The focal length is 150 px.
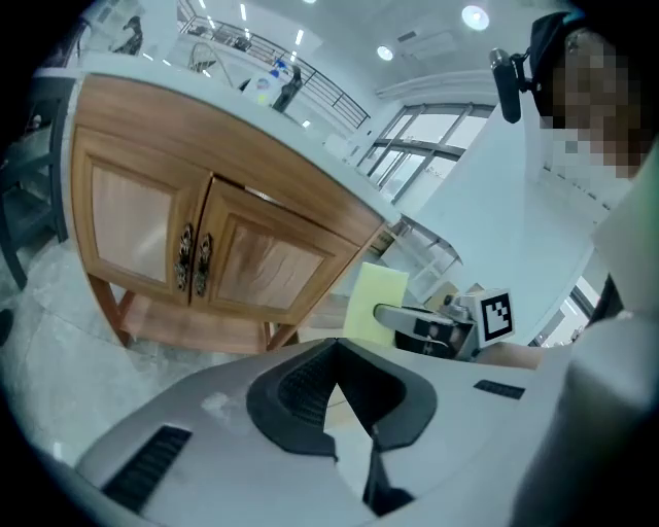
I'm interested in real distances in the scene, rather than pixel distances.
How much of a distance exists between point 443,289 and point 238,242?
6.975 ft

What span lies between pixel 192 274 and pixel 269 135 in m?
0.25

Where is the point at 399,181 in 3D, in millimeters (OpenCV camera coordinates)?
(1537, -1868, 3191)

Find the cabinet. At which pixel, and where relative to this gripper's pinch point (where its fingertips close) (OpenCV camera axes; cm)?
(206, 237), offset (-19.2, -9.1, 8.1)

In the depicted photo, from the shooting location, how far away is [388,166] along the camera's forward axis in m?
3.54

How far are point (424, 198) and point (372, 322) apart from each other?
3.25 m

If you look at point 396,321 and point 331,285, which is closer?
point 396,321

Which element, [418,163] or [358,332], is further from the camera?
[418,163]

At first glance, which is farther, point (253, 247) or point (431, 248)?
point (431, 248)

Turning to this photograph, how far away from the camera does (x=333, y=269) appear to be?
0.32 metres

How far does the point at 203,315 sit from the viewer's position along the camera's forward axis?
18.28 inches

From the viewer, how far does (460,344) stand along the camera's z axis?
0.14 m

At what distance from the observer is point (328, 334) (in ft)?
2.38

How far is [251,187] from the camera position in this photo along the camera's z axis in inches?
7.07

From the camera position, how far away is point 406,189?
3.00 metres

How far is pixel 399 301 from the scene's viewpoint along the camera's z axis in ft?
0.69

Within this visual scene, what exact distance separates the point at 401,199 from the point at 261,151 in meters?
3.54

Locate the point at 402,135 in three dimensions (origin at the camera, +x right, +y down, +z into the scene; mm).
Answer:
(1941, -3544, 3396)
